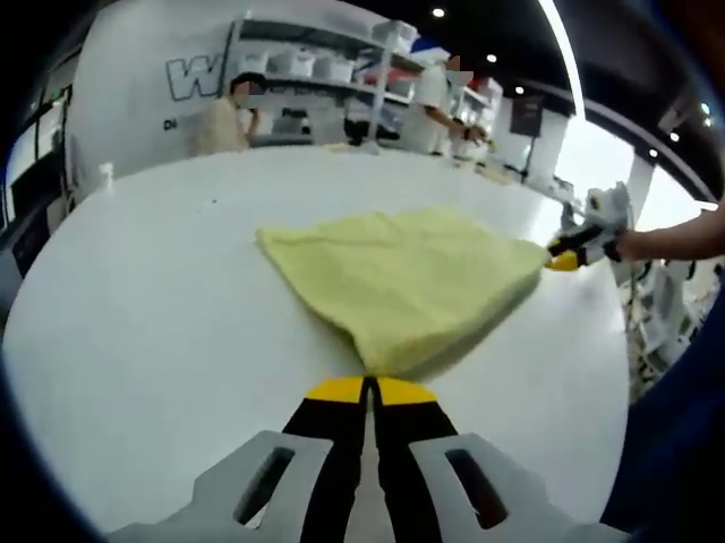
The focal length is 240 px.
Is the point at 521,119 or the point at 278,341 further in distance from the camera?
the point at 521,119

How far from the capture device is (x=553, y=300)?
10.33 inches

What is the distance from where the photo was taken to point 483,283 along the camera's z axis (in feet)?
0.757

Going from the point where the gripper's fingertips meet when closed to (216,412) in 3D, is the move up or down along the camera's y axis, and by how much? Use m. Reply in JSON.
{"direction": "down", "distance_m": 0.033}

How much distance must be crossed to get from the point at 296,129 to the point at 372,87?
0.934 m

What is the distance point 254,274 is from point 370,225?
6.28 inches

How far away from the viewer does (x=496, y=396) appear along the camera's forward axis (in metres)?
0.144

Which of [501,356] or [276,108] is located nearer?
[501,356]

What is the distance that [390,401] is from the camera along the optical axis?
0.286 feet

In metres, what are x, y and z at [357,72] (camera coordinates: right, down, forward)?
(-0.140, -2.455, 2.212)

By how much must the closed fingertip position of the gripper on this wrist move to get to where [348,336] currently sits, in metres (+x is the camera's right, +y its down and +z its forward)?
(-0.013, -0.004, 0.049)

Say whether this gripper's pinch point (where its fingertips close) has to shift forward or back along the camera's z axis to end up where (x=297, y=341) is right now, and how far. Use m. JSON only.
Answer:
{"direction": "forward", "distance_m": 0.038}

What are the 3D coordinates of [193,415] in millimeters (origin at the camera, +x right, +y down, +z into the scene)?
(-106, 86, 97)

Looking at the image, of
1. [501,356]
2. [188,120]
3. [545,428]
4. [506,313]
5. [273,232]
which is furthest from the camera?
[188,120]

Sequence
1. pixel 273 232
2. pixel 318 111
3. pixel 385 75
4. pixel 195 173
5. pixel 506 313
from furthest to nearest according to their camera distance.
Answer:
pixel 385 75 > pixel 318 111 > pixel 195 173 > pixel 273 232 > pixel 506 313

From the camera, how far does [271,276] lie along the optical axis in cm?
21.4

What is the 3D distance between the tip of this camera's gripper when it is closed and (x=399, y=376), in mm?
36

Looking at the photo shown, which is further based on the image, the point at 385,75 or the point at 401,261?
the point at 385,75

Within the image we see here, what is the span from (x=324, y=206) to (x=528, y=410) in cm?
37.1

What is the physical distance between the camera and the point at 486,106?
11.270ft

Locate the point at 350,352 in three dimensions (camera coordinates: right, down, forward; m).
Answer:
(-0.013, 0.056, 0.163)

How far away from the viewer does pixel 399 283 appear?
0.699ft

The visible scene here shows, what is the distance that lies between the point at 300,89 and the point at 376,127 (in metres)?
0.972

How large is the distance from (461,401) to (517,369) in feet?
0.221

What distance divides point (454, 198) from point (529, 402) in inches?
20.43

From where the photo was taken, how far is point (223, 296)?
7.13 inches

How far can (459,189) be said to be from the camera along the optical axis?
0.670 meters
